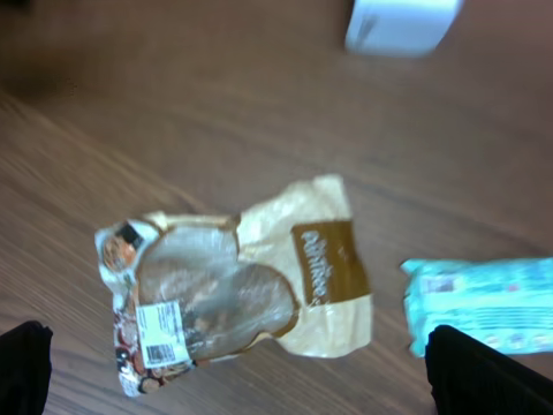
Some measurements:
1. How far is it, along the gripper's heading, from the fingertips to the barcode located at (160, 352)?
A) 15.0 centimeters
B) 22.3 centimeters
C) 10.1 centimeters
A
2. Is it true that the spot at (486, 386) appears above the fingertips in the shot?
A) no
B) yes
A
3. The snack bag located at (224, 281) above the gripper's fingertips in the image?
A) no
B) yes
B
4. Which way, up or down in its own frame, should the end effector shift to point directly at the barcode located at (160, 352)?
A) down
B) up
A
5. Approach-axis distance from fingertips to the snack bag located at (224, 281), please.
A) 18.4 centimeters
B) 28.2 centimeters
A
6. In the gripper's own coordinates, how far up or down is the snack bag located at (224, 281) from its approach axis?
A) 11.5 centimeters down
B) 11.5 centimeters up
A
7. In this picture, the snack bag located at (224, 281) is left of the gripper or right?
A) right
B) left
B
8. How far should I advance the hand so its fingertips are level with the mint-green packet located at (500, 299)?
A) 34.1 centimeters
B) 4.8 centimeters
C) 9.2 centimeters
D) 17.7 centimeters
D
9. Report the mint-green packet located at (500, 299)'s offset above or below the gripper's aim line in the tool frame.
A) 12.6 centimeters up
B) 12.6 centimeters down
B
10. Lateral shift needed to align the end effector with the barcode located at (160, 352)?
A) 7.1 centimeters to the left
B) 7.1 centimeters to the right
A
